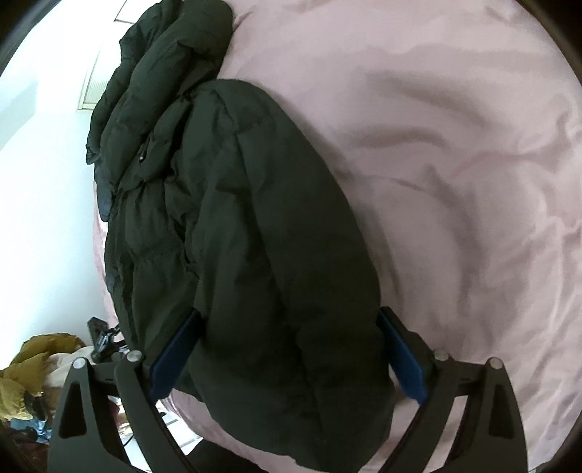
sensor-to-point 228,342 distance (mm): 86
nearest to cam (point 398,288|point 354,386): point 354,386
more distant of point 207,146 / point 379,390: point 207,146
point 267,220 z-depth (mm): 94
point 339,133 range from camera (mm): 122
point-to-point distance point 379,390–point 228,342 (mm): 68
